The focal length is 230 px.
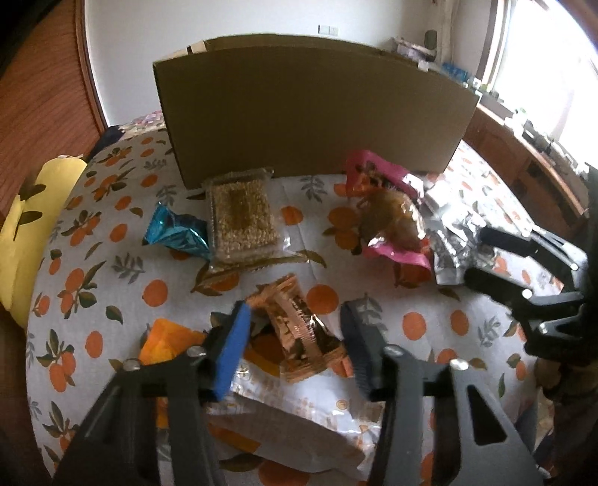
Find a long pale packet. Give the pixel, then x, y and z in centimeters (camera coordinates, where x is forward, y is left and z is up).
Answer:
(299,419), at (8.7, -0.1, -8.1)

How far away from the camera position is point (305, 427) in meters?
0.086

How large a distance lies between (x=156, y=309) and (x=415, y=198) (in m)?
0.220

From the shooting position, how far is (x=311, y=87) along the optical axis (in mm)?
137

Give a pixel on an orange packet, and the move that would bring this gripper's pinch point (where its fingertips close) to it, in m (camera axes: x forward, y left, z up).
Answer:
(168, 340), offset (-0.021, 0.074, -0.019)

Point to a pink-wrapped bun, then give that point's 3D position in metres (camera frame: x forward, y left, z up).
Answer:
[392,228], at (0.149, -0.066, 0.013)

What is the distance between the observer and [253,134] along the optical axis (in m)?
0.164

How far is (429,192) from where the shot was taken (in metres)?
0.199

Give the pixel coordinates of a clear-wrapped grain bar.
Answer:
[241,221]

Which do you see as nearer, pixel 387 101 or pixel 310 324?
pixel 310 324

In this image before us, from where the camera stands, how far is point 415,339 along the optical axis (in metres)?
0.131

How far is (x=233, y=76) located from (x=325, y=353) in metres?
0.175

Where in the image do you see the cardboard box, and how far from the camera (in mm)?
(314, 112), 157 mm

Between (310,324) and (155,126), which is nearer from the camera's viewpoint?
(310,324)

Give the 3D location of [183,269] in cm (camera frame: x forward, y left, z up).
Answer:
(14.8, 8.1, -1.6)

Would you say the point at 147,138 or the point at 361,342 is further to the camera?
the point at 147,138

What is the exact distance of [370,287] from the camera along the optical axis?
15.2cm

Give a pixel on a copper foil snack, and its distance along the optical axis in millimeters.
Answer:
[299, 329], 109 millimeters

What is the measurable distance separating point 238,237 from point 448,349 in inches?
6.56

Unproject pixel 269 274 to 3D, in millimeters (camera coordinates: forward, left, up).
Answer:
(152, 19, -18)

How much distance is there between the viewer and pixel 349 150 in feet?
0.648

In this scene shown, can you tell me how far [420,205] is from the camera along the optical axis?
198 millimetres

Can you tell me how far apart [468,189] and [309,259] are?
25.5 centimetres
